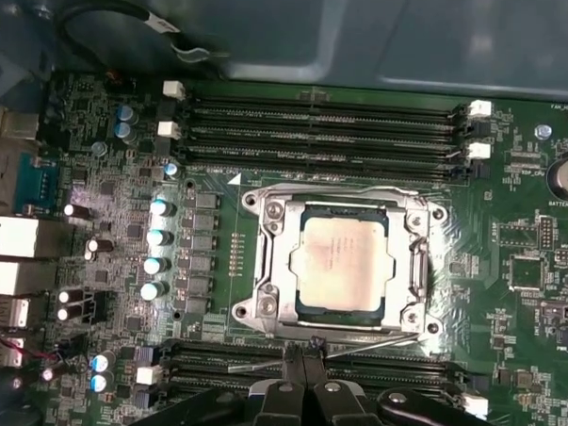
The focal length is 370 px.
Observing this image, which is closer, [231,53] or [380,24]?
[380,24]

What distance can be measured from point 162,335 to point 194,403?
9.5 cm

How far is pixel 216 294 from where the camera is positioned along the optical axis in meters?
0.187

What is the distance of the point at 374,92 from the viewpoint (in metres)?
0.196

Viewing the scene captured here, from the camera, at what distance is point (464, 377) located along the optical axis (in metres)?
0.167

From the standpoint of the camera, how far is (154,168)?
7.59 inches

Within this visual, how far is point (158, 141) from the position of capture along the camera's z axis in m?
0.181

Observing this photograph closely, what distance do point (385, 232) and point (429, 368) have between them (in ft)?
0.227

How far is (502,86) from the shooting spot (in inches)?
7.39

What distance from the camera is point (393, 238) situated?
0.182m

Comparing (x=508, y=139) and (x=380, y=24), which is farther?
(x=508, y=139)

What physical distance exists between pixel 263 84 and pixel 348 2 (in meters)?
0.071

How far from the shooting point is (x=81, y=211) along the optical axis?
0.612ft

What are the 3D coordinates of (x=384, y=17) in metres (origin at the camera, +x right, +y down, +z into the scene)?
(0.038, -0.074, 0.142)

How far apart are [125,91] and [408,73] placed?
147 mm

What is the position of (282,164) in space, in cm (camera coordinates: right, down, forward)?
(-0.1, -2.5, 19.1)

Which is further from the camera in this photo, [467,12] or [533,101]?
[533,101]

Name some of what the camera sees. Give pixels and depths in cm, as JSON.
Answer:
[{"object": "green motherboard", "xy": [506, 222], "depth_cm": 18.9}, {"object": "cpu", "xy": [345, 265], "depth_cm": 18.0}]
